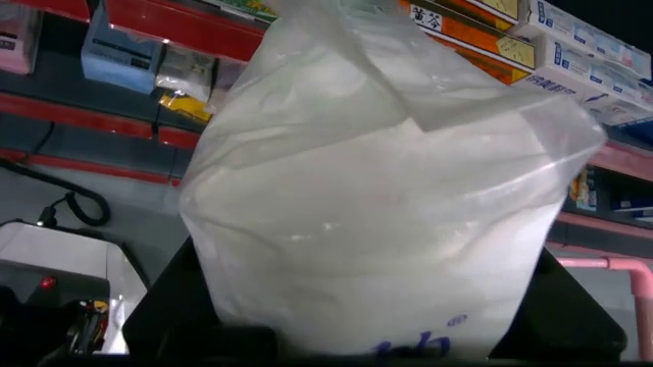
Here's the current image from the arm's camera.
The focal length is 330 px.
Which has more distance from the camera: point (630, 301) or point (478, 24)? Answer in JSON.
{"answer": "point (630, 301)"}
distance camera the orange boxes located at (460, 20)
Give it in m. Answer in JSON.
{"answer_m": 0.348}
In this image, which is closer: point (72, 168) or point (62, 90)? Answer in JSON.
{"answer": "point (62, 90)"}
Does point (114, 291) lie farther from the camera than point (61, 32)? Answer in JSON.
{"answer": true}
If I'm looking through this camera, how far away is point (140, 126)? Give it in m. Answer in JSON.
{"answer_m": 0.671}
